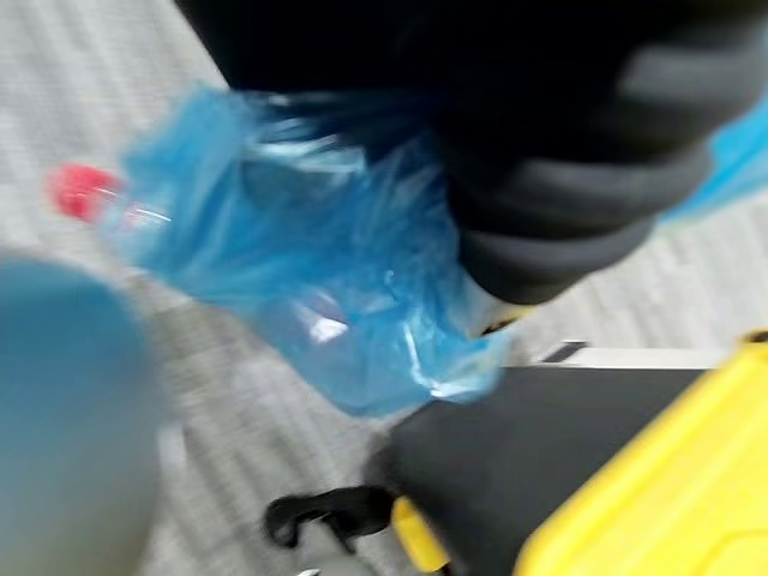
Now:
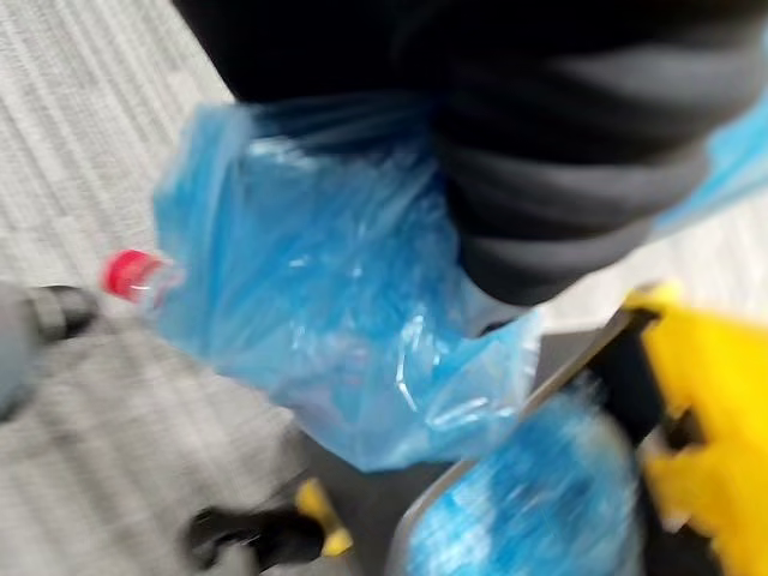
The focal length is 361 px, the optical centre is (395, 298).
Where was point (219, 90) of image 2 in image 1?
hidden
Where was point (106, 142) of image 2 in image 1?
hidden
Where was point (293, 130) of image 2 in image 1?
moved
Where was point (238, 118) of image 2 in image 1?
moved
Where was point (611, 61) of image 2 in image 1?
on the gripper
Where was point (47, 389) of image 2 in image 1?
[233, 382]
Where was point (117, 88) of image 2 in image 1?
hidden
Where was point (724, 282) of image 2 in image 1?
out of view
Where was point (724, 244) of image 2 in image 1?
out of view
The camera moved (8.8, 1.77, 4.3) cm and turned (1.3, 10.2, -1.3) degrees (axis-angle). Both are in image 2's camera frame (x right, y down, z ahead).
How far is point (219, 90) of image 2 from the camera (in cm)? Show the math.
Match in image 1: hidden, so can't triangulate
Estimated depth: about 54.0 cm
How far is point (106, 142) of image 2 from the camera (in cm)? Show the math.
Match in image 1: hidden, so can't triangulate
Estimated depth: about 47.4 cm
